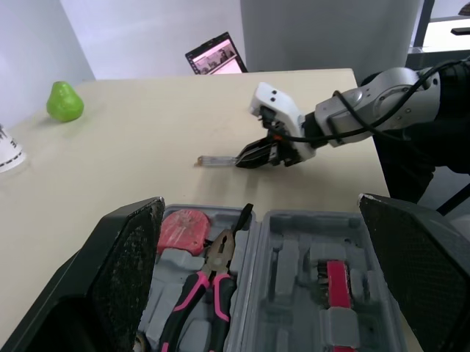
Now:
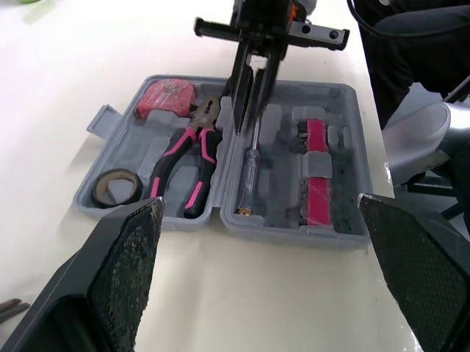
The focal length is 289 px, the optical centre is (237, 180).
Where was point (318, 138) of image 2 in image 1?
[340, 287]
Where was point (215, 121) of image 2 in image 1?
[229, 263]
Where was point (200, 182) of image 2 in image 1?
out of view
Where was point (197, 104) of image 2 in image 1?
[212, 239]
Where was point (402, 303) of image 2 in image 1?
on the gripper
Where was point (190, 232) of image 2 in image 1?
out of view
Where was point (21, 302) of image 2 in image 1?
out of view
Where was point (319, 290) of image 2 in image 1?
out of view
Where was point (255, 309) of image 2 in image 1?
out of view
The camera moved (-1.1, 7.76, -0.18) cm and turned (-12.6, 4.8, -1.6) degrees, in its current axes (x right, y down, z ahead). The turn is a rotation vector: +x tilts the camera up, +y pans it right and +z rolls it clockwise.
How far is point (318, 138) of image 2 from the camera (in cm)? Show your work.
Same point in image 1: (340, 287)
Lens distortion: small
Corrected for the turn = (340, 287) rotated by (12.6, -4.8, 1.6) degrees = (307, 220)
Disparity in y = 220 − 138 = 82 px
Pixels from centre = 220 − 180 = 40 px
Depth = (focal length × move down − pixels from centre × move ahead) ÷ disparity = (289 × 7.76 − 40 × (-0.18)) ÷ 82 = (2242.64 − (-7.2)) ÷ 82 = 2249.84 ÷ 82 = 27.4 cm
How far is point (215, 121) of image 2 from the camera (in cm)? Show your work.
Same point in image 1: (229, 263)
Lens distortion: small
Corrected for the turn = (229, 263) rotated by (12.6, -4.8, 1.6) degrees = (204, 197)
Disparity in y = 197 − 121 = 76 px
Pixels from centre = 197 − 180 = 17 px
Depth = (focal length × move down − pixels from centre × move ahead) ÷ disparity = (289 × 7.76 − 17 × (-0.18)) ÷ 76 = (2242.64 − (-3.06)) ÷ 76 = 2245.7 ÷ 76 = 29.5 cm
